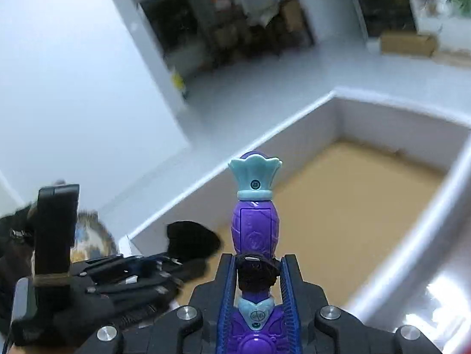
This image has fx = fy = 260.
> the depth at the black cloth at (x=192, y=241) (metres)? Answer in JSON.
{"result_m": 0.229}
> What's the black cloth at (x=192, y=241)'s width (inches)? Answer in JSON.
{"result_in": 1.4}
